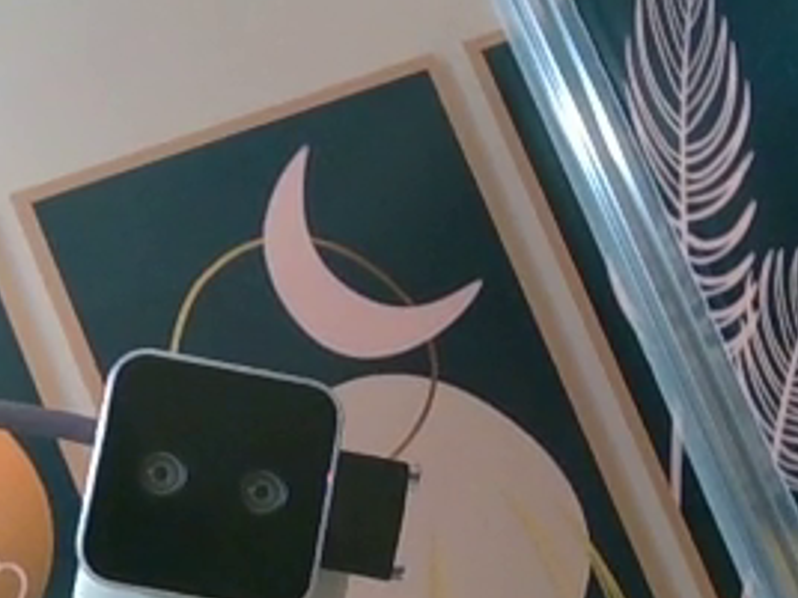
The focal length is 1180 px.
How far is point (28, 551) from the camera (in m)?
0.782
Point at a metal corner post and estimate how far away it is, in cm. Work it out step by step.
Pixel: (567, 78)
Edges: (653, 371), (722, 342)
Span in pixels = √((722 - 653)² + (371 - 342)²) = 75 px
True span ≈ 5.1 cm
Depth = focal length · true span / span in pixels = 1180 · 5.1 / 75 = 80.2 cm
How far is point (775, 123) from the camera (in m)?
0.700
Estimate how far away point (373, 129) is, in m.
0.850
